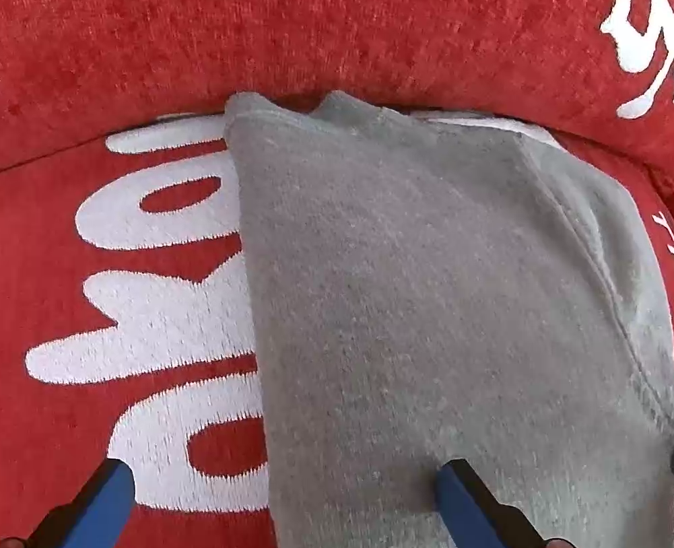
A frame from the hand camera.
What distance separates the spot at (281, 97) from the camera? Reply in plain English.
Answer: I'd estimate 24.1 cm.
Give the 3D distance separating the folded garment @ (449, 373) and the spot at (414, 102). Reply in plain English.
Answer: approx 19.0 cm
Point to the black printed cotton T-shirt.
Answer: I don't see a black printed cotton T-shirt.
